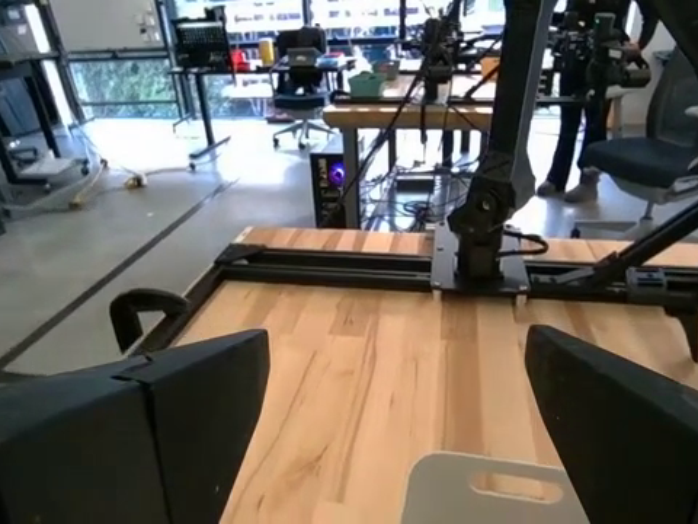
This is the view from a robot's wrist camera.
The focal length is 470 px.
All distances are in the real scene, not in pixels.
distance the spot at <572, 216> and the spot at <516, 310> approx. 90.5 inches
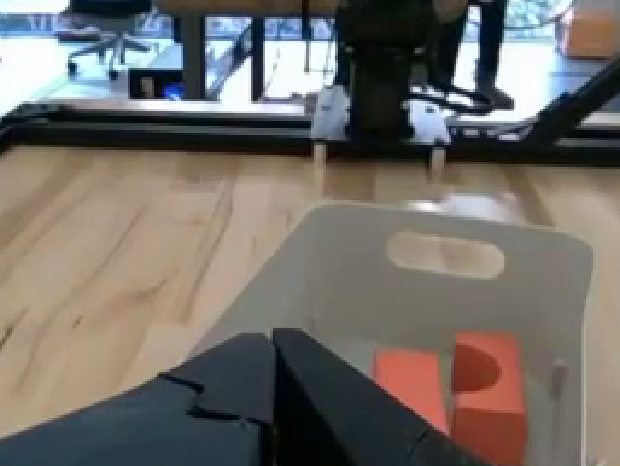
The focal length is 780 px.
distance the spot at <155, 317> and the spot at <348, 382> approx. 15.4 inches
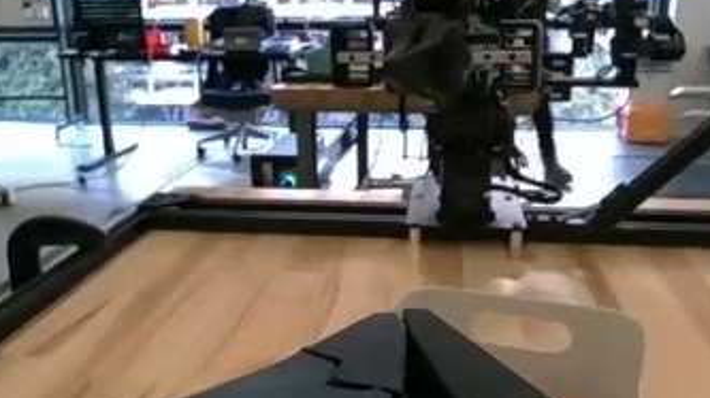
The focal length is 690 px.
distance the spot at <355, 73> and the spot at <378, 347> approx. 79.2 inches
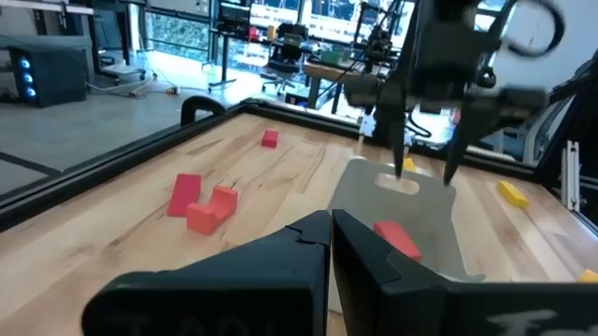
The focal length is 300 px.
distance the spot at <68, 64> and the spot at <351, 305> approx. 144.0 inches
